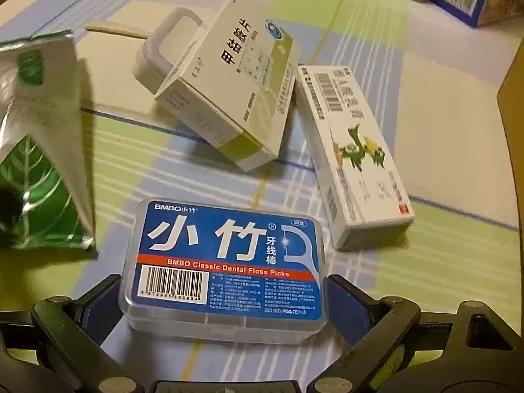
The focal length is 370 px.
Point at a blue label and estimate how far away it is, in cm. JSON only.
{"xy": [202, 259], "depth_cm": 13.0}
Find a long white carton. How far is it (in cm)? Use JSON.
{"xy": [366, 201], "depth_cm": 17.4}
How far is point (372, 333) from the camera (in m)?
0.076
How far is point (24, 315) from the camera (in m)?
0.085
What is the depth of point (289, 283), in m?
0.129
